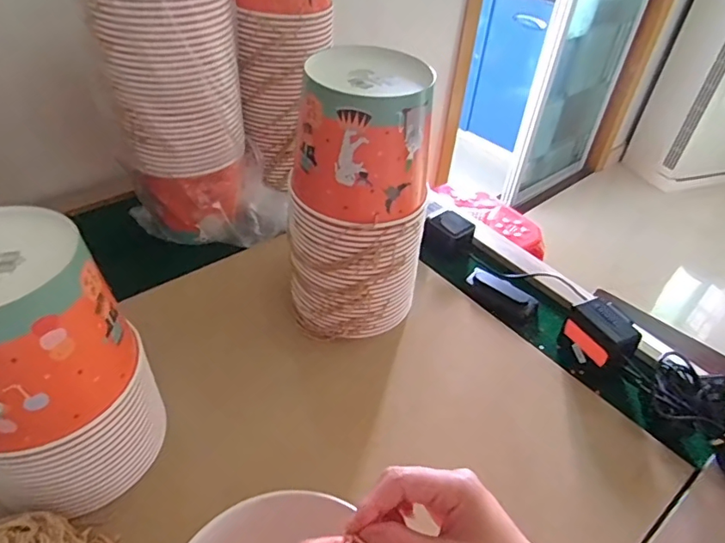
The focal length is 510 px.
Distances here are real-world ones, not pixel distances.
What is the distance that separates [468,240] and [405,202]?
0.970 feet

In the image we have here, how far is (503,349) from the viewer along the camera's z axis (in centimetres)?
64.1

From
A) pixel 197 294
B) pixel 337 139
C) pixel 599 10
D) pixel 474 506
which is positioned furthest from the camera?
pixel 599 10

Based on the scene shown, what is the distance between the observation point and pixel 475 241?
812mm

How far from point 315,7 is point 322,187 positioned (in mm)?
332

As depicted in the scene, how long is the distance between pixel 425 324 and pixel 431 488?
0.354m

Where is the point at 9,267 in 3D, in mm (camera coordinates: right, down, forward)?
(-261, -3, 375)

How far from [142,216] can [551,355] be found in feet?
2.143

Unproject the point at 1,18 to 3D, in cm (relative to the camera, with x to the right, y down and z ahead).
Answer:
(-50.1, -35.1, 70.3)

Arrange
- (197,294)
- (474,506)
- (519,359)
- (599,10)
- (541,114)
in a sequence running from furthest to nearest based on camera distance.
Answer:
(541,114)
(599,10)
(197,294)
(519,359)
(474,506)

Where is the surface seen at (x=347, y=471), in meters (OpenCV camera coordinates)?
(-0.015, 0.206, 0.522)

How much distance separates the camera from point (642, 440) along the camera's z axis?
56.9 cm

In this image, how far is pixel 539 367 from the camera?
628 millimetres

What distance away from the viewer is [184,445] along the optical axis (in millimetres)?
557

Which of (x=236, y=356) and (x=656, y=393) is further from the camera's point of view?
(x=236, y=356)

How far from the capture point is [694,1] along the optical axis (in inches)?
81.37

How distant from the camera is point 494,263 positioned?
783 mm

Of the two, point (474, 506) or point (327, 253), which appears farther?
point (327, 253)

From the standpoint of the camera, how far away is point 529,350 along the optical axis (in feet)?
2.136

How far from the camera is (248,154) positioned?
78.5cm

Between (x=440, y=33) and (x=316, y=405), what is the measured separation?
3.846ft

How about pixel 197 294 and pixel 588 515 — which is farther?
pixel 197 294

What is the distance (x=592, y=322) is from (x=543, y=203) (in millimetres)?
2029
